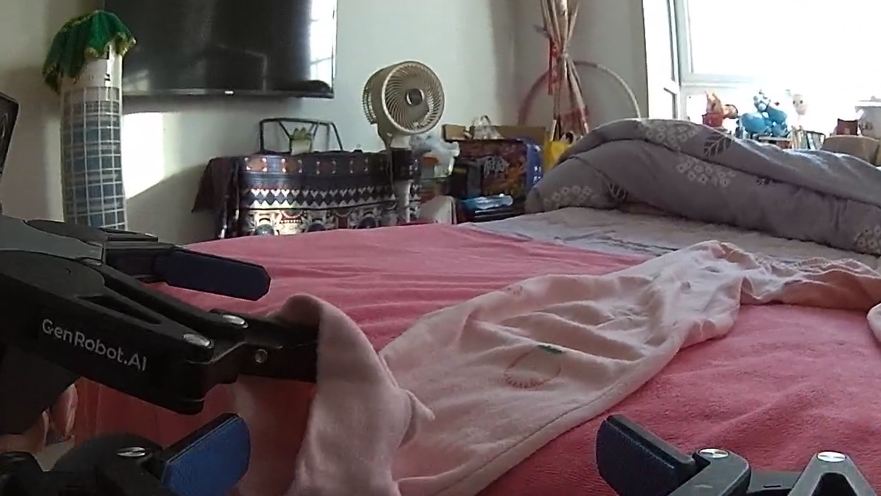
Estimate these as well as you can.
Q1. To drag the television toward the centre of the photo, which way should it be pulled, right or left?
A1. right

Q2. Panning which way, left or right, would carry the television out of view before it ever reaches the centre?
A2. right

